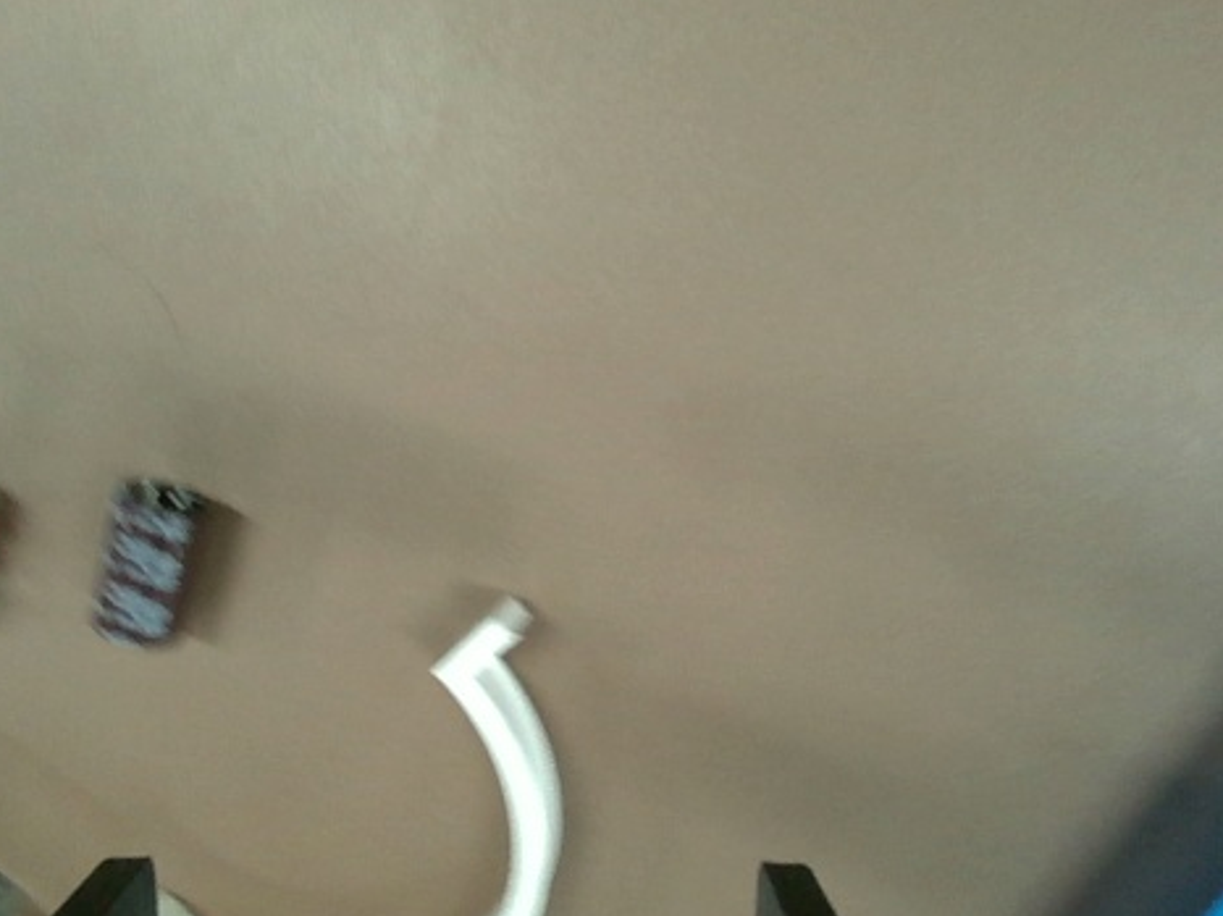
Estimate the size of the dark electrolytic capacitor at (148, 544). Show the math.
True size ≈ 5.0 cm
Opposite edges: (127, 644), (162, 485)
Apparent size = √((162 - 127)² + (644 - 485)²) = 163 px
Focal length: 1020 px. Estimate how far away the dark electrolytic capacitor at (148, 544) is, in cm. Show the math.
Distance = focal length · true size / apparent size = 1020 · 5.0 / 163 = 31.3 cm
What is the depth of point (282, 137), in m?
0.295
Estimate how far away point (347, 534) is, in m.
0.320
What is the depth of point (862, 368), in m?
0.279
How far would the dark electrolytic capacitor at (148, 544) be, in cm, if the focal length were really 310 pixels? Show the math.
Distance = focal length · true size / apparent size = 310 · 5.0 / 163 = 9.5 cm
